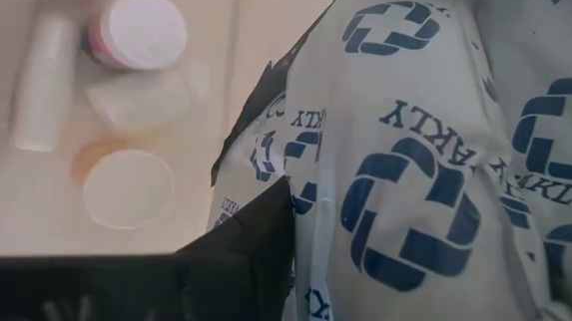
Tell which is farther away: the pink-capped bottle or the white tube.
[a] the white tube
[b] the pink-capped bottle
Answer: [a]
